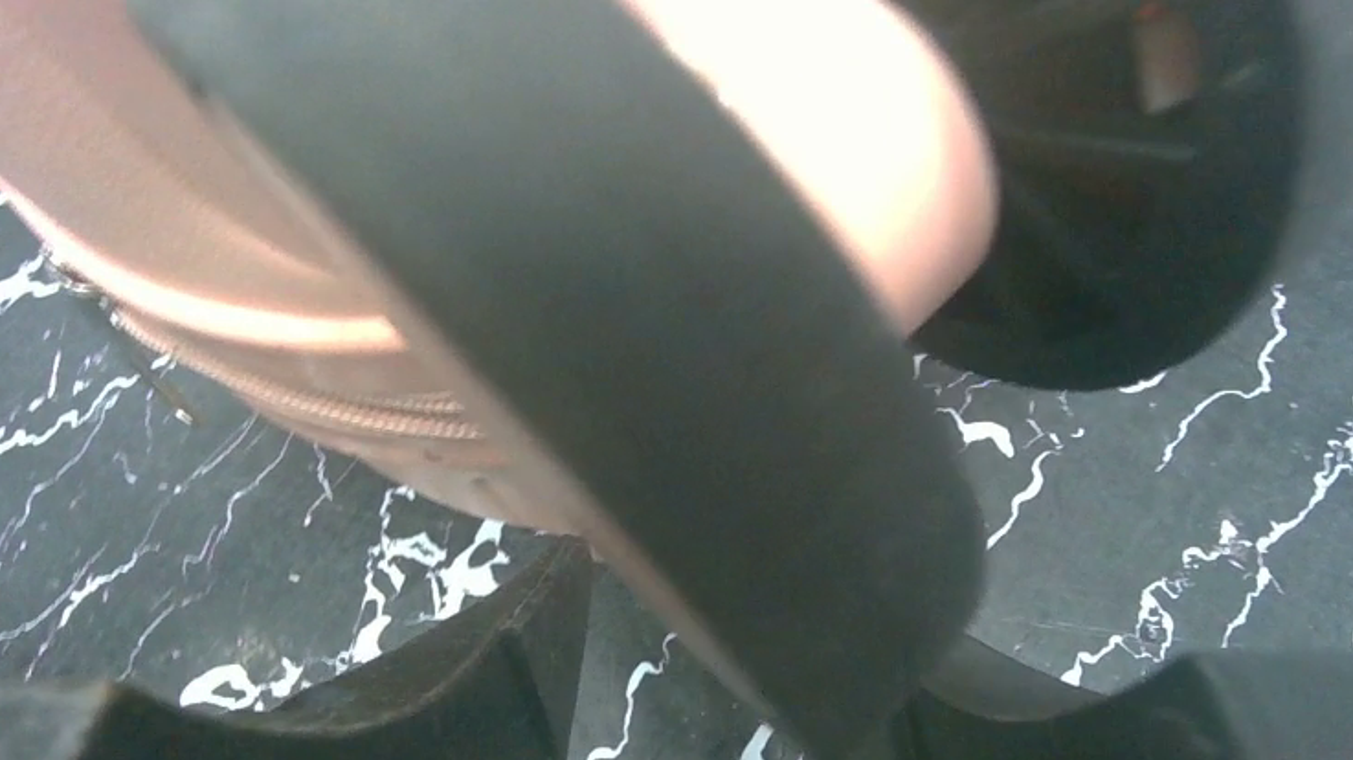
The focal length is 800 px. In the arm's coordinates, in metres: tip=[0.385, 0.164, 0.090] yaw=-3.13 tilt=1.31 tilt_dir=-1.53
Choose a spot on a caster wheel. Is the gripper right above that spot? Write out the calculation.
Caster wheel: pixel (1188, 118)
Going straight down, the gripper lands at: (718, 633)
Error right in the image ≈ 0.038 m
Error up in the image ≈ -0.012 m, after correcting for the viewing angle (in raw pixels, the point is above the landing spot)
Image right, in the arm's axes = (cos(yaw), sin(yaw)) = (cos(-3.13), sin(-3.13)) = (-1.000, -0.012)
Image up, in the arm's axes = (-sin(yaw), cos(yaw)) = (0.012, -1.000)
Move = error right × image right + error up × image up = 0.038 × (-1.000, -0.012) + (-0.012) × (0.012, -1.000) = (-0.038, 0.012) m
New position = tip + move = (0.385, 0.164) + (-0.038, 0.012) = (0.347, 0.176) m
Distance to move = √((-0.038)² + 0.012²) = 0.040 m
Lined up (within 0.02 m)? 0.040 ≥ 0.02, so no
